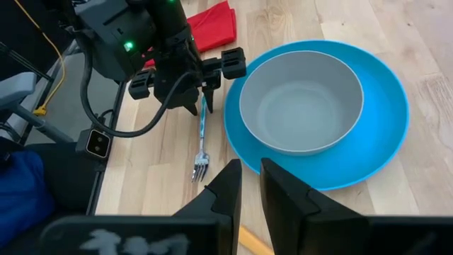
Q: Tell me how much farther the gripper must advance to line up with the thin silver fork.
A: about 23.2 centimeters
Q: Distance of the bowl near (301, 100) from the gripper fingertips?
A: about 28.2 centimeters
Q: If we only count the gripper's forward direction, how far is the orange handle from the fingertips?
A: about 12.9 centimeters
